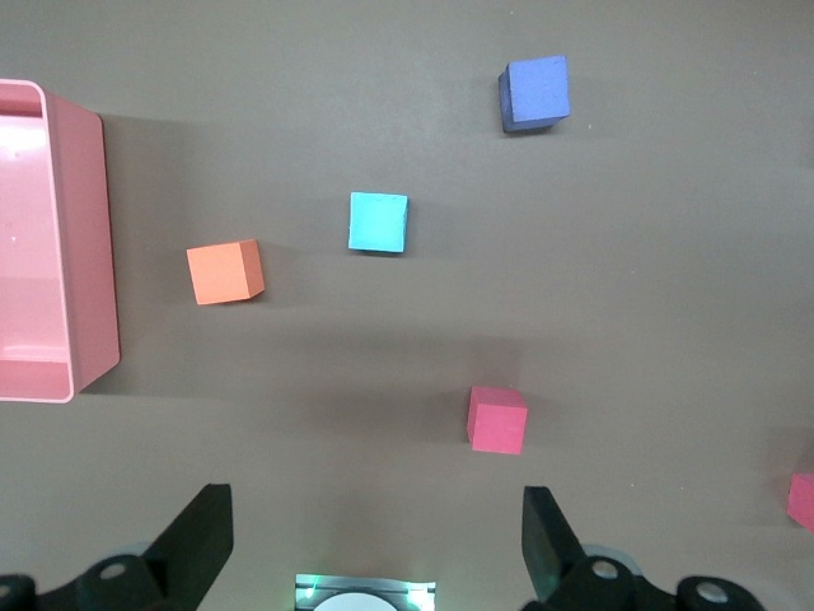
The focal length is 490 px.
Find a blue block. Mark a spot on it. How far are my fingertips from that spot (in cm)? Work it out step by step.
Where the fingertips would meet: pixel (380, 497), depth ≈ 16.4 cm
Blue block: pixel (377, 213), depth ≈ 51.8 cm
Forward = object depth − fingertip depth = 51.8 − 16.4 = 35.4 cm
Right of the fingertips ≈ -2.5 cm
Down from the fingertips ≈ -16.5 cm
Straight-line distance = √(forward² + right² + down²) = √(35.4² + (-2.5)² + (-16.5)²) = 39.1 cm
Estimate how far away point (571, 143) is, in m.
0.567
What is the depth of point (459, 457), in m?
0.645
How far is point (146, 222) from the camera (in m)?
0.583
